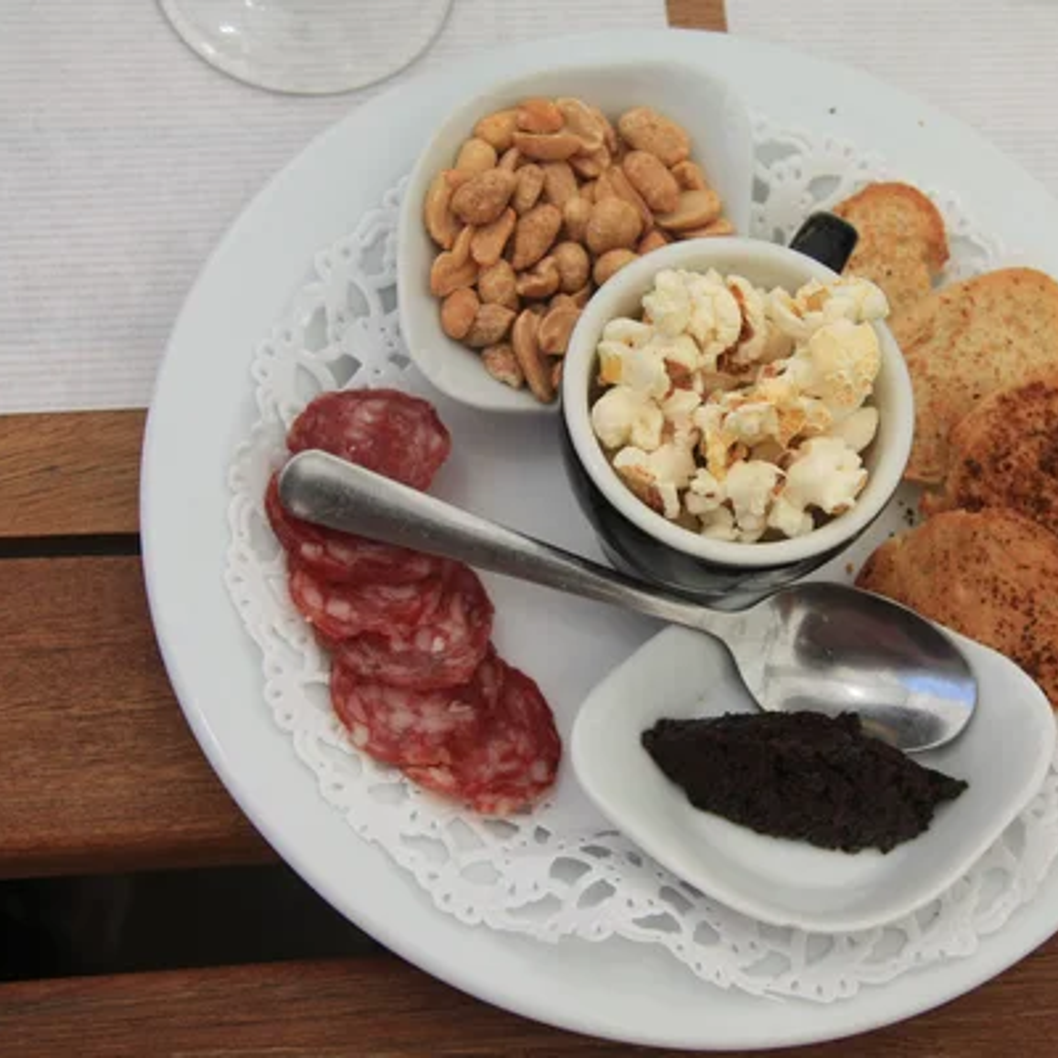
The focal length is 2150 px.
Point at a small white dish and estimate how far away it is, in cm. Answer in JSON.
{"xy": [802, 866], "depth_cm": 45.1}
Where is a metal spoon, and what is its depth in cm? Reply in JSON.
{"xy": [760, 638], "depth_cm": 46.8}
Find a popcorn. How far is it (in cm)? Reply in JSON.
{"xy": [741, 400], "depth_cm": 43.7}
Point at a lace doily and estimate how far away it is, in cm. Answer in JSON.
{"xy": [583, 847], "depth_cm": 45.0}
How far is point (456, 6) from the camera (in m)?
0.55
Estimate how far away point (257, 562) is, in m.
0.46
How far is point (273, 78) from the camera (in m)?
0.53
